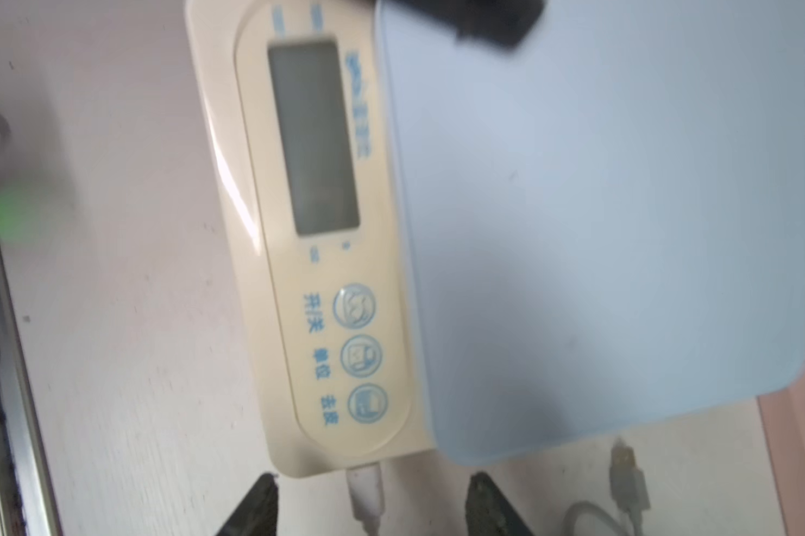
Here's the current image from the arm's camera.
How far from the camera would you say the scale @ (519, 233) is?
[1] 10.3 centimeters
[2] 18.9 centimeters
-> 1
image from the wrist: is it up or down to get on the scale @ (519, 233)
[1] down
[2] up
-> 2
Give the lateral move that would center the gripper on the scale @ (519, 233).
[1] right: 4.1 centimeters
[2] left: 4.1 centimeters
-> 1
